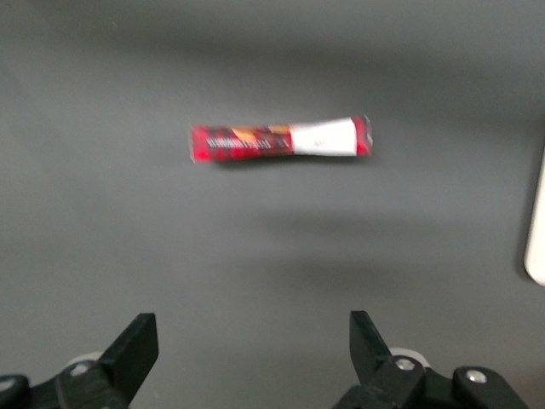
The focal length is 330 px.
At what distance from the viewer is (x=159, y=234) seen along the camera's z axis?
1.686 ft

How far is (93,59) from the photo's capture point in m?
0.478

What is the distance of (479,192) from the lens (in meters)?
0.493

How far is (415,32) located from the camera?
463mm

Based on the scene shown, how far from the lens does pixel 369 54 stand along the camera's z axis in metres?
0.469

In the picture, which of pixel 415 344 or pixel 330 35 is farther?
pixel 415 344

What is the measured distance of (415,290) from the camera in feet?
1.696

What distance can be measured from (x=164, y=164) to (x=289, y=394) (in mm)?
426

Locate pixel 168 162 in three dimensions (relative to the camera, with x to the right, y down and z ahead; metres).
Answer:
(-0.161, -0.070, 0.497)

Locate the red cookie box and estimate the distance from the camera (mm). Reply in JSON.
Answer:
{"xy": [281, 141], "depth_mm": 386}

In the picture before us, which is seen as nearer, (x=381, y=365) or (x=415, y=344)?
(x=381, y=365)

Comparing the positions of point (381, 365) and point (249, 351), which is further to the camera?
point (249, 351)

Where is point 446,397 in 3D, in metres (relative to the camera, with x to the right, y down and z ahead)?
(0.050, 0.055, 0.096)

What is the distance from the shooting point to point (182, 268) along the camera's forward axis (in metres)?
0.521

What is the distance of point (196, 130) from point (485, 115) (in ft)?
1.349

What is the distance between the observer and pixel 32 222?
0.516 metres

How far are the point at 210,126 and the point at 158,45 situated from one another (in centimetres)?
13.6
